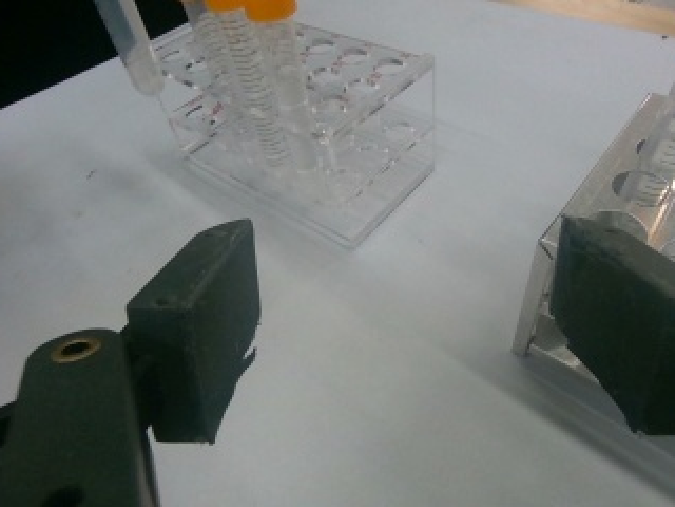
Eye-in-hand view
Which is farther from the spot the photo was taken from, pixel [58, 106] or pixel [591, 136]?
Pixel [58, 106].
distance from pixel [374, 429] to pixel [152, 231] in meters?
0.179 m.
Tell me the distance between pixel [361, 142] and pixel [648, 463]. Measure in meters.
0.195 m.
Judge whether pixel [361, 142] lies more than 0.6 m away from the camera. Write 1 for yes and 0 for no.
0
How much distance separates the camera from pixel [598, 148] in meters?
0.270 m.
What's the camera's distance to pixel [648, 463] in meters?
0.159 m.
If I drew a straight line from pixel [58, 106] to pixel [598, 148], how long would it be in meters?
0.417 m.
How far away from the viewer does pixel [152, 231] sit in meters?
0.282 m.
